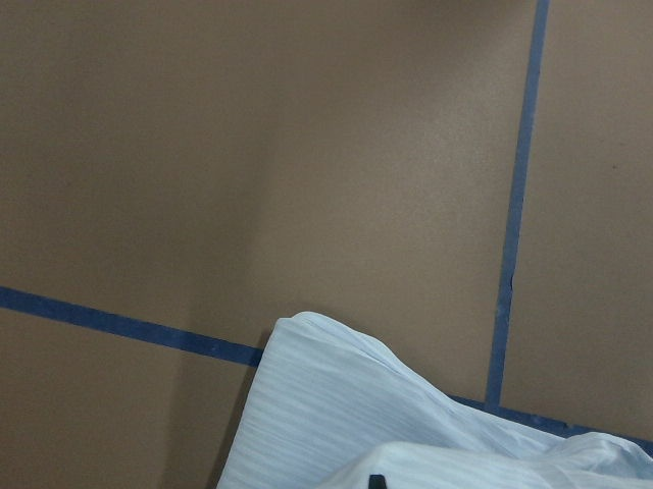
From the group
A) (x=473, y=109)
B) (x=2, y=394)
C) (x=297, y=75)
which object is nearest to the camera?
(x=2, y=394)

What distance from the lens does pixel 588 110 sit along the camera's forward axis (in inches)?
13.28

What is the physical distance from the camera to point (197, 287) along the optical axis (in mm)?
256

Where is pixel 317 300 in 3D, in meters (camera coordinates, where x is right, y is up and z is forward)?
(-0.005, -0.030, 0.269)

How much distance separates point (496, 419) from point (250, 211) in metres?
0.186

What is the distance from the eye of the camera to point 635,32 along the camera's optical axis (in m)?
0.365

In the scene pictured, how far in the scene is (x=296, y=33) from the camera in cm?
29.9

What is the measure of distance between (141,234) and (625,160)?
1.074ft

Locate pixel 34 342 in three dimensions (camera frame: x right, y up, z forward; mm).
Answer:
(-144, -47, 234)

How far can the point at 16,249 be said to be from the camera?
0.240 m

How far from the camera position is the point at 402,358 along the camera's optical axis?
272mm

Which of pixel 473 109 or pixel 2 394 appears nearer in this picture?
pixel 2 394

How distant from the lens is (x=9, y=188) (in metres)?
0.245

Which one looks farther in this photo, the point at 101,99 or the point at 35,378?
the point at 101,99

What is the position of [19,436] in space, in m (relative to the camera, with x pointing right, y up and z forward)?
(-0.146, -0.090, 0.224)

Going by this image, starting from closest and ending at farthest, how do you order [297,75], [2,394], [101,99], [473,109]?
[2,394]
[101,99]
[297,75]
[473,109]

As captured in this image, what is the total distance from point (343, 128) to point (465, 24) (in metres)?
0.124

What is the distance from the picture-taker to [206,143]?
0.273 m

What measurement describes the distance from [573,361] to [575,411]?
0.098ft

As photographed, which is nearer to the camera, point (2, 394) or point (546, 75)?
point (2, 394)

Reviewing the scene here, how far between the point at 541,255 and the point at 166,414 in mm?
243

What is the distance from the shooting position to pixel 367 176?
291 mm

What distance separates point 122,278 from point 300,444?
0.414ft
